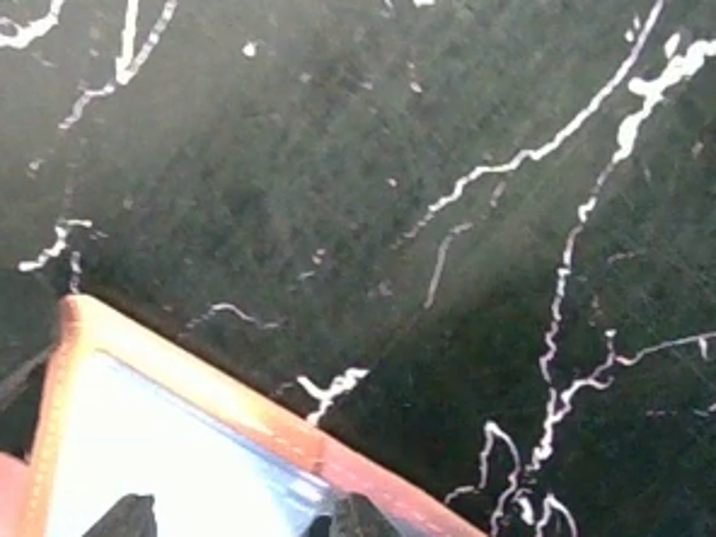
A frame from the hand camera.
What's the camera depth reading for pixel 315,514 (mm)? 164 millimeters
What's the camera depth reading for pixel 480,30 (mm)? 143 millimeters
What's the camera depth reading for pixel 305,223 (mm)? 162 millimeters
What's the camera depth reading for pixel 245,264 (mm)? 170 millimeters
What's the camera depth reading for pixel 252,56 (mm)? 162 millimeters
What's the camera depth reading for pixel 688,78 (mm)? 131 millimeters
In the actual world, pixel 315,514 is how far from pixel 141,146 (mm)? 67 millimeters
